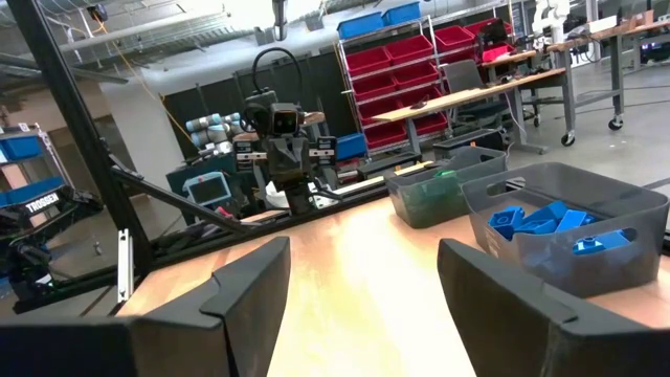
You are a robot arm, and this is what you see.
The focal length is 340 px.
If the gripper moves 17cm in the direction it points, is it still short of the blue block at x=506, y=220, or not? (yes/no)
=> Yes.
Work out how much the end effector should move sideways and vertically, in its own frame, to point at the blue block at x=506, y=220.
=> The gripper should go 0.211m right and 0.139m down.
